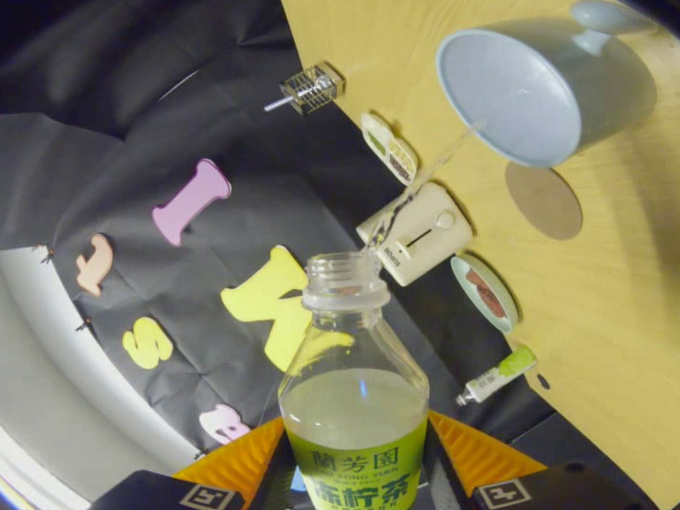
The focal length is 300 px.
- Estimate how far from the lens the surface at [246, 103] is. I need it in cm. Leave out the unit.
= 77.3
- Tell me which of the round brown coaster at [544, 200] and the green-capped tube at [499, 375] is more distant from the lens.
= green-capped tube
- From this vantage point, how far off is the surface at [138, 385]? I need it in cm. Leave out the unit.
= 100.2
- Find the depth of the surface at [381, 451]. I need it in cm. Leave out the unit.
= 8.2
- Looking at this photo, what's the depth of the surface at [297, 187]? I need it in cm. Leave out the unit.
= 78.7
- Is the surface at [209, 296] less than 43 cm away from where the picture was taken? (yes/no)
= no
